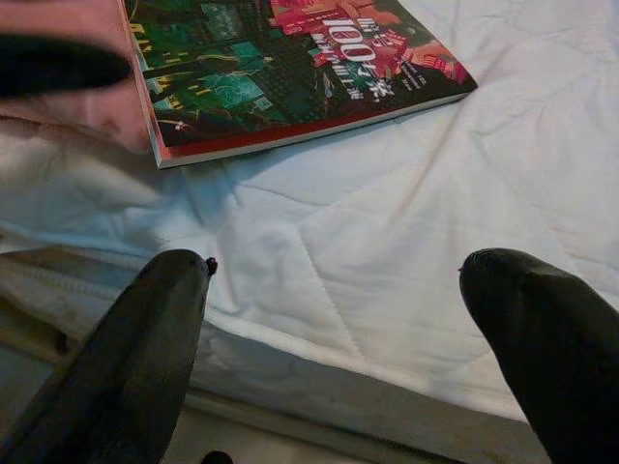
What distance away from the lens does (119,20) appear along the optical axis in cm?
20.6

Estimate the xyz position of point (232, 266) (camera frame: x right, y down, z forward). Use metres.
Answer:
(-0.045, 0.022, 0.233)

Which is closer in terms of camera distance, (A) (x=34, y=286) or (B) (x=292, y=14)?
(B) (x=292, y=14)

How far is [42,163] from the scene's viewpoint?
0.240 metres

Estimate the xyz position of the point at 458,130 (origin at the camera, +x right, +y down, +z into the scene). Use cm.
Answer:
(9.0, -6.0, 23.8)

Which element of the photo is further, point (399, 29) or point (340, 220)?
point (399, 29)

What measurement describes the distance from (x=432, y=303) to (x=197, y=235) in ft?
0.459

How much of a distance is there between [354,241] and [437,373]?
0.080 m

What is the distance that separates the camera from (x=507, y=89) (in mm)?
250

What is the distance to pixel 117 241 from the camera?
10.02 inches

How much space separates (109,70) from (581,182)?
25.0 cm

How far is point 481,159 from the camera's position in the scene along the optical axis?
22.7 cm

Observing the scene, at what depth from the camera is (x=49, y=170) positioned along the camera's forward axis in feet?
0.791

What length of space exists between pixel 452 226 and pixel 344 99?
0.093 m

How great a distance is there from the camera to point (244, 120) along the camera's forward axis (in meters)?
0.201

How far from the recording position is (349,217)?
223 millimetres

